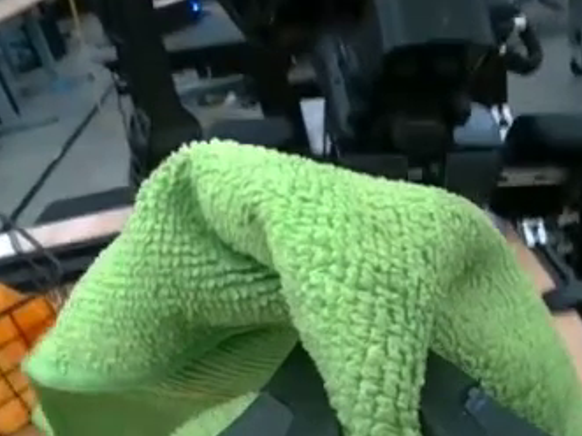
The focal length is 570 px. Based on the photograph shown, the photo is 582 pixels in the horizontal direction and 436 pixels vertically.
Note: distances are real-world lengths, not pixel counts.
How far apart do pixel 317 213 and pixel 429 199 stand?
2.1cm

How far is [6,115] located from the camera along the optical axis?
184.81 inches

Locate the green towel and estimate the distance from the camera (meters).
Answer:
(375, 347), 0.077 meters

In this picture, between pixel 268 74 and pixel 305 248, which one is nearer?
pixel 305 248

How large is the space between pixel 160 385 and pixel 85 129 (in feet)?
14.496

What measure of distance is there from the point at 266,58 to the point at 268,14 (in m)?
0.755

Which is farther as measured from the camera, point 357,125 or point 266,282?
point 357,125

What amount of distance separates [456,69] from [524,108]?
285.8 cm

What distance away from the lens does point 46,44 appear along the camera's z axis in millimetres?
5196

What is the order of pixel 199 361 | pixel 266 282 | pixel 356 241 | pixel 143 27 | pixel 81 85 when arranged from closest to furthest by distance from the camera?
pixel 356 241
pixel 266 282
pixel 199 361
pixel 143 27
pixel 81 85

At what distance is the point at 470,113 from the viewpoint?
0.268m

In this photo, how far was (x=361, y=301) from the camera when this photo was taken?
0.081 meters

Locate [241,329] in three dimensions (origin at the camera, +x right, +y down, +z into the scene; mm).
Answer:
(-11, 25, 126)

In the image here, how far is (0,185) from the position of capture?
3638 mm

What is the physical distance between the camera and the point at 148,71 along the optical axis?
56.8cm

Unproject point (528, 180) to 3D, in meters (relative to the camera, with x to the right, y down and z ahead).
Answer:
(0.120, -0.019, 0.289)

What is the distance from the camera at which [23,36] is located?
17.109ft

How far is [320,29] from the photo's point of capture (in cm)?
32.7
